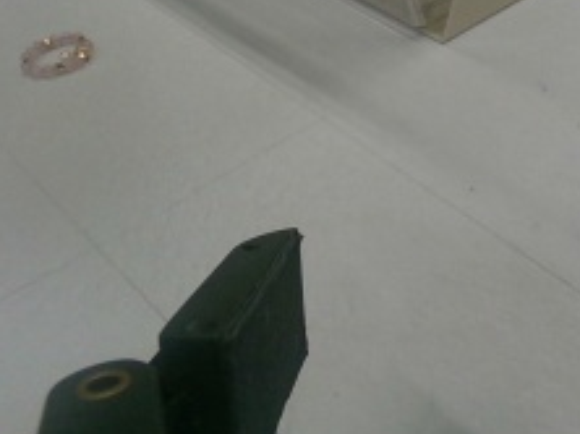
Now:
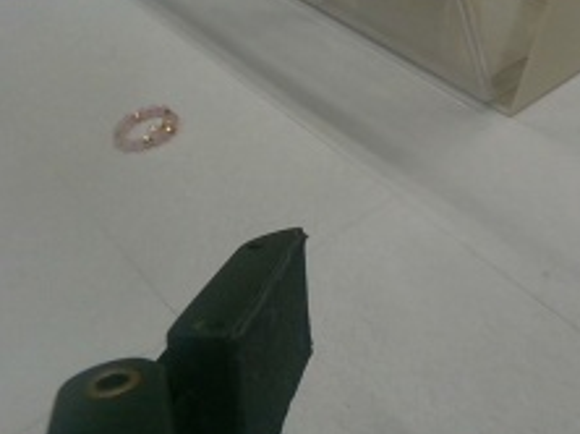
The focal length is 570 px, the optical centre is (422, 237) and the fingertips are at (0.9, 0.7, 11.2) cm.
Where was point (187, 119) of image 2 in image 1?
[103, 46]
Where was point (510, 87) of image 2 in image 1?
[441, 14]
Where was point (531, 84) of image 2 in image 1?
[463, 12]
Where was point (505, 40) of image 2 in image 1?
out of view
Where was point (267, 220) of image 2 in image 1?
[188, 143]
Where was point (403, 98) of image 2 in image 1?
[333, 26]
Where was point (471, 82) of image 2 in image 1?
[401, 9]
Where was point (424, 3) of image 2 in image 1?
out of view
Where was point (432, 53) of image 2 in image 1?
out of view
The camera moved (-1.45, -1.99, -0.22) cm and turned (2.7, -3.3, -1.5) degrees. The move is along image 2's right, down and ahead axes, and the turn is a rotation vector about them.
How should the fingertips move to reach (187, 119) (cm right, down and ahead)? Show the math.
In image 1: (103, 46)
Lens distortion: small
Corrected for the turn = (103, 46) rotated by (-2.7, 3.3, 1.5) degrees = (153, 73)
Disparity in y = 73 - 119 = -46 px
Pixels from centre = 73 - 237 = -164 px
Depth = (focal length * move down - pixels from centre * move ahead) / disparity = (570 * (-1.99) - (-164) * (-0.22)) / (-46) = (-1134.3 - 36.08) / (-46) = -1170.38 / (-46) = 25.4 cm
Right of the camera = (x - centre x) * depth / focal length = (187 - 422) * 25.4 / 570 = -10.5 cm
Down from the camera = (y - centre y) * depth / focal length = (119 - 237) * 25.4 / 570 = -5.3 cm
Offset = (right, down, depth) - fingertips = (-10.5, -5.3, 25.4) - (0.9, 0.7, 11.2) = (-11.4, -6.0, 14.2) cm
Between the fingers? no
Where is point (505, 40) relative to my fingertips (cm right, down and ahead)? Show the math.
In image 1: out of view, so can't triangulate
Estimated depth ≈ 24.5 cm
Right of the camera = (x - centre x) * depth / focal length = (505 - 422) * 24.5 / 570 = 3.6 cm
Down from the camera = (y - centre y) * depth / focal length = (40 - 237) * 24.5 / 570 = -8.5 cm
Offset = (right, down, depth) - fingertips = (3.6, -8.5, 24.5) - (0.9, 0.7, 11.2) = (2.7, -9.2, 13.3) cm
Between the fingers? no
